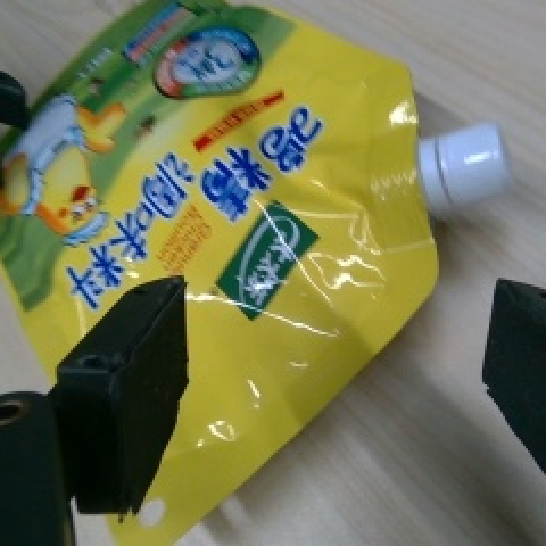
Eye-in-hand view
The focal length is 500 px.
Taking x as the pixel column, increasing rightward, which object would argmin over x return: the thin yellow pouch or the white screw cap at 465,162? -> the thin yellow pouch
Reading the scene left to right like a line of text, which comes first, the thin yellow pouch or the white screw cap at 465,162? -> the thin yellow pouch
